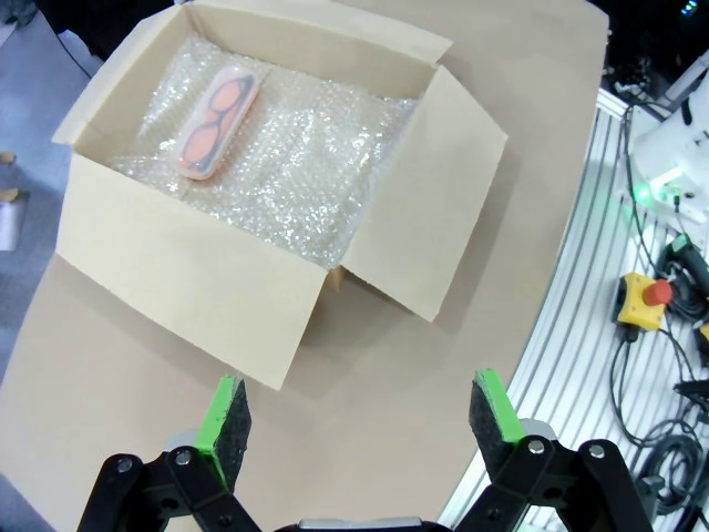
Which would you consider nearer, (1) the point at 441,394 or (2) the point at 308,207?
(1) the point at 441,394

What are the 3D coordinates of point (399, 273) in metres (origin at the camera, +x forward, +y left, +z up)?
(0.360, -0.041, -0.001)

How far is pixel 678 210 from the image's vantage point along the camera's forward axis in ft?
1.88

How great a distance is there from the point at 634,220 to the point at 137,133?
32.90 inches

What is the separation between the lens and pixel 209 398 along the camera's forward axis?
411mm

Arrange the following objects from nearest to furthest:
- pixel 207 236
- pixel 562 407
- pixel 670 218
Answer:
pixel 207 236 → pixel 562 407 → pixel 670 218

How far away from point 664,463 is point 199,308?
0.78 m

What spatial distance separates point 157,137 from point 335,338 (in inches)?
13.79

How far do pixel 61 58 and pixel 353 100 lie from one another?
92.55 inches

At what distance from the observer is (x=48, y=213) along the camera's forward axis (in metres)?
1.43

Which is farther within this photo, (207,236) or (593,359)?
(593,359)

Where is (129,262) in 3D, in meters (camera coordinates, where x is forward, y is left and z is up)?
(0.380, 0.238, 0.011)

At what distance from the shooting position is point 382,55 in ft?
1.35

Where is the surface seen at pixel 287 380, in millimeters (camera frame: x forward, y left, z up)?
(416, 71, -116)

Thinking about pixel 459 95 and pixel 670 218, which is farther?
pixel 670 218

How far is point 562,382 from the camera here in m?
0.55

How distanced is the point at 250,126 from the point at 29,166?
1847mm

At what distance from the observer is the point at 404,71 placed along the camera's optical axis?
1.380 ft

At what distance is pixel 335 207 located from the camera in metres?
0.45

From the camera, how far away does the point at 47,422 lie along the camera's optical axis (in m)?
0.40

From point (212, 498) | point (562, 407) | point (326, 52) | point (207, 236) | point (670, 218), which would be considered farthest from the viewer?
point (670, 218)

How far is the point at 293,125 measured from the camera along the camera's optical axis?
0.47m

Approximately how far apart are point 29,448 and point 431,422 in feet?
1.78
